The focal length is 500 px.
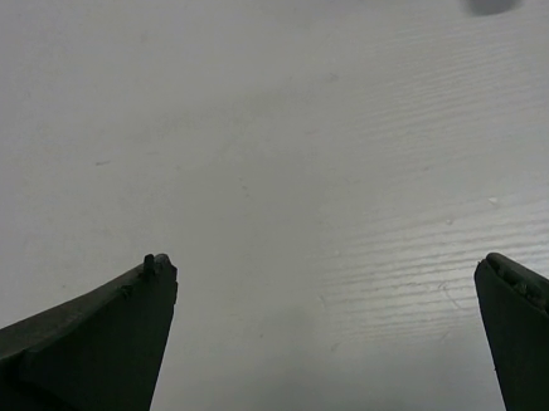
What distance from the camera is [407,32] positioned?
273 mm

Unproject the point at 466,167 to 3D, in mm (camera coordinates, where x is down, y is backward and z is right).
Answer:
(-19, -245, 99)

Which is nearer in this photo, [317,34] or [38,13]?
[317,34]

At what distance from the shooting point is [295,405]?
245 mm

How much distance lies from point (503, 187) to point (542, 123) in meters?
0.040

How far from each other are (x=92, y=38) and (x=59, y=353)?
29.7cm

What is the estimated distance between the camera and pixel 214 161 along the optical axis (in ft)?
0.950

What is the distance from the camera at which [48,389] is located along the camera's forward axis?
0.086 meters

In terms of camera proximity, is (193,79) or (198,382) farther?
(193,79)

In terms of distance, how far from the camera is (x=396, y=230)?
0.817ft

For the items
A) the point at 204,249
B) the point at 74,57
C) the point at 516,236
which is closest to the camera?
the point at 516,236

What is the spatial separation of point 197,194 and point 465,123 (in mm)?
153

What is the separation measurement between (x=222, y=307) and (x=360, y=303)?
7.4 cm

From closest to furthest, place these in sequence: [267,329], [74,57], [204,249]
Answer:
1. [267,329]
2. [204,249]
3. [74,57]

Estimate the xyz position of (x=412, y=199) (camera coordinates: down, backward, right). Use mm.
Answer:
(-3, -250, 71)

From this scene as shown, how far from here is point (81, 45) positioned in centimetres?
34.0

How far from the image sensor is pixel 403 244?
0.807 ft

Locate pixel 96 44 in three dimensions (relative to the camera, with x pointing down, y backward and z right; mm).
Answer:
(-107, -337, -117)

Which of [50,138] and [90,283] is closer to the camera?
[90,283]

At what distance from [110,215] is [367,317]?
0.161 metres

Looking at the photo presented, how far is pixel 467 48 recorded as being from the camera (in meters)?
0.260

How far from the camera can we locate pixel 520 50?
25.0 centimetres

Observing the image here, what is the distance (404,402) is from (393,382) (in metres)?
0.010
